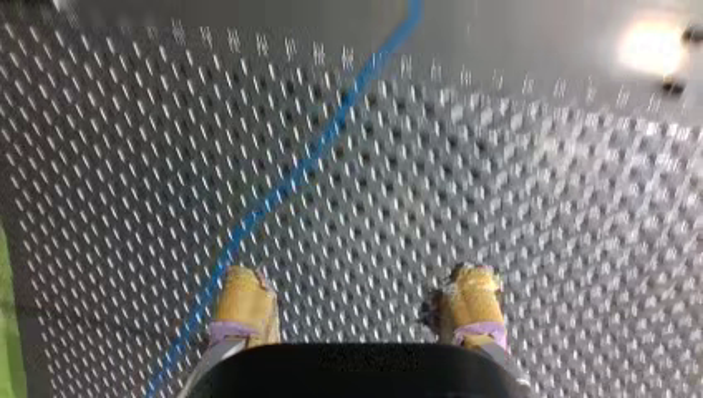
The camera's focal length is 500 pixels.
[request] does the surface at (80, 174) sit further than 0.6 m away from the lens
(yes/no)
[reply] no
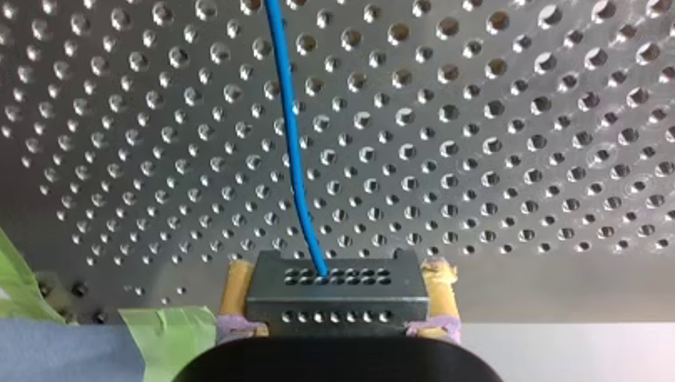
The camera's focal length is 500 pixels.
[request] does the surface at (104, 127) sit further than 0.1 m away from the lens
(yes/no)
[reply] yes
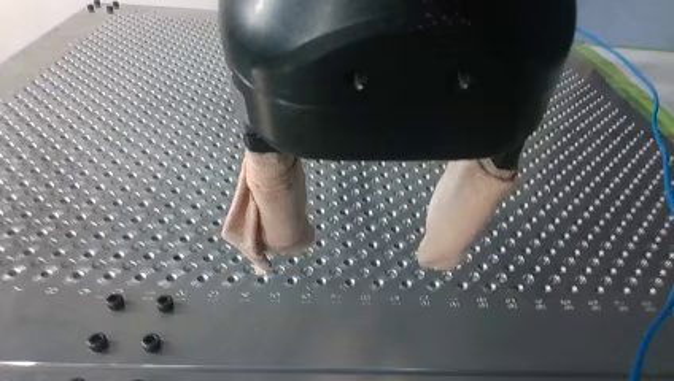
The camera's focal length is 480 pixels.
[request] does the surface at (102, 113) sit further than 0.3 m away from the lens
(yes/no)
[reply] yes
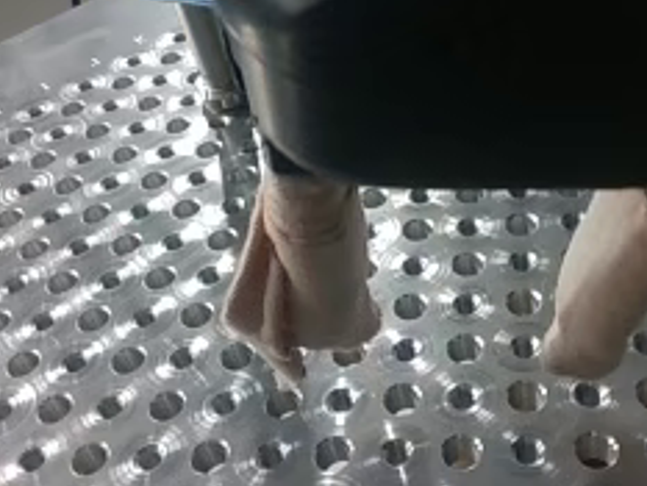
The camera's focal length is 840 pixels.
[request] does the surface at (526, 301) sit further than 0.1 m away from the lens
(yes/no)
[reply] yes
